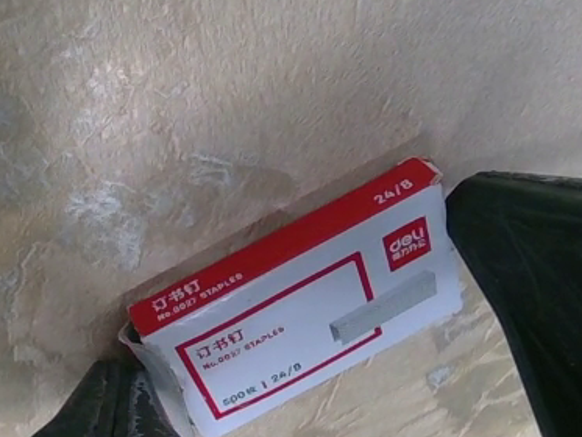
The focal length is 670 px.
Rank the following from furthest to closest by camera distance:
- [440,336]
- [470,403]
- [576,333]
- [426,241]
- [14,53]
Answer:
[470,403], [440,336], [426,241], [576,333], [14,53]

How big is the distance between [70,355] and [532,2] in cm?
11.7

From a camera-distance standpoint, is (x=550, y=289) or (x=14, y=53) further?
(x=550, y=289)

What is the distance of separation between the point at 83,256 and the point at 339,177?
0.182ft

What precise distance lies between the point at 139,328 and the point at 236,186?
35 mm

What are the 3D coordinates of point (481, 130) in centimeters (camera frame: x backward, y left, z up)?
(-15.6, -4.0, 1.9)

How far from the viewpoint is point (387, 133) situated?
0.477 feet

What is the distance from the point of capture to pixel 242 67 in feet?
0.404

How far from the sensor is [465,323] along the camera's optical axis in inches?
7.46

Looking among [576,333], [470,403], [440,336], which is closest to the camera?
[576,333]

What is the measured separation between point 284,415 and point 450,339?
5.0 centimetres

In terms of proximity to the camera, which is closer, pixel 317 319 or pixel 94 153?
pixel 94 153

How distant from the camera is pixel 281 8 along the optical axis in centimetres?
12.1

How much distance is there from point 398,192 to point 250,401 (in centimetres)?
5.5

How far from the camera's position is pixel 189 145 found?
126 mm

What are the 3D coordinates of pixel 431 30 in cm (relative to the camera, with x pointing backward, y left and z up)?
(-13.8, -2.6, 3.5)

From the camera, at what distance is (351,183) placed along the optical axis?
148 mm

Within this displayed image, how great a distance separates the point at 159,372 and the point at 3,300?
0.117 feet

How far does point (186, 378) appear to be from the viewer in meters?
0.140

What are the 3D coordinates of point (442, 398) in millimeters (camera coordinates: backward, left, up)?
(-204, -43, -53)

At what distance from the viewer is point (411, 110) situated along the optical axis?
0.145 m

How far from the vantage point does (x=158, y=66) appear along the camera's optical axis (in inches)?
4.54

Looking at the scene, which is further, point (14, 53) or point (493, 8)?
point (493, 8)
